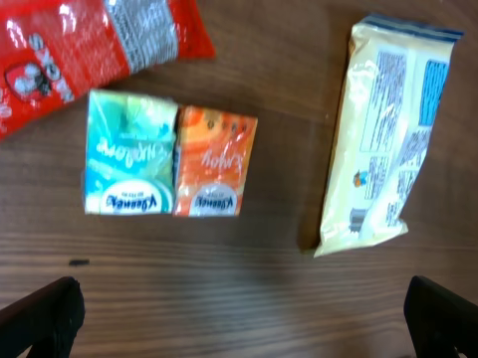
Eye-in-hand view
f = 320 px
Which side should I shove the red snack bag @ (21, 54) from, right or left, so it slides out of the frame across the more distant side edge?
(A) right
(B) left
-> B
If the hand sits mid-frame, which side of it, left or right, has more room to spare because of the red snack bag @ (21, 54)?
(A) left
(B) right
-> B
